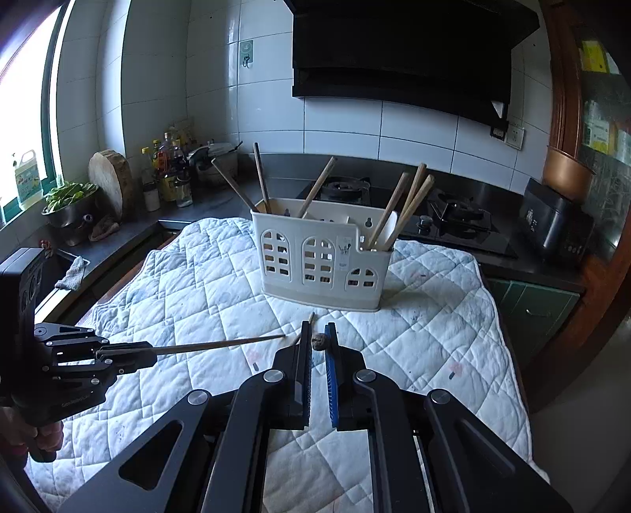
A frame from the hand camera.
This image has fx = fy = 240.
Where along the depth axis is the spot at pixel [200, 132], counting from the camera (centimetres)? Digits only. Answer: 102.9
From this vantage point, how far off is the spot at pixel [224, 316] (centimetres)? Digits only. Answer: 34.7
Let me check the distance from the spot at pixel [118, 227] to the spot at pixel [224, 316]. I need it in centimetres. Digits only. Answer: 69.6
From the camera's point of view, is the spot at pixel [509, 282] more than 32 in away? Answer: no
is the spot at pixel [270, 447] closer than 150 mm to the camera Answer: no
